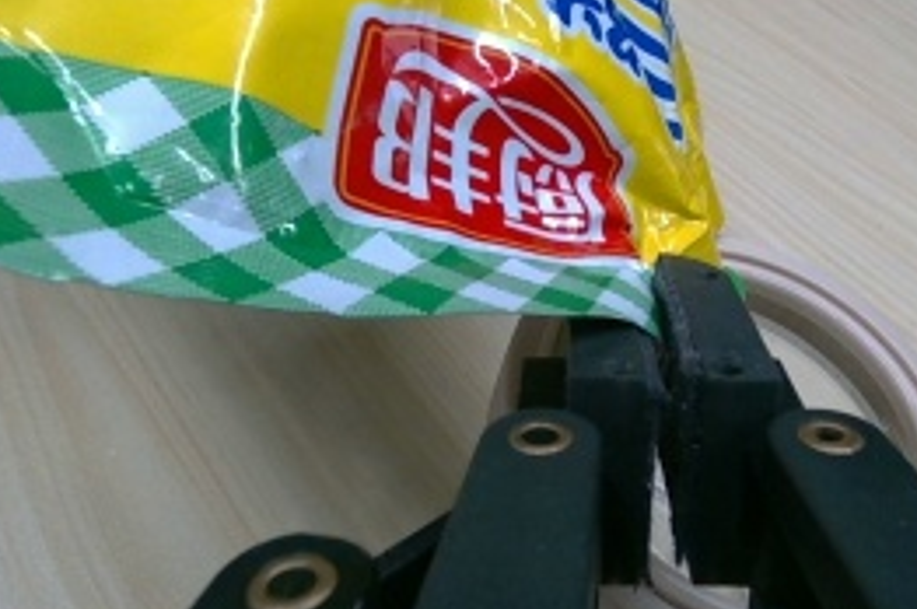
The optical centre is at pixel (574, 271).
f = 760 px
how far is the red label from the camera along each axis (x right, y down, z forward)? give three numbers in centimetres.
(-1.2, -1.4, 9.0)

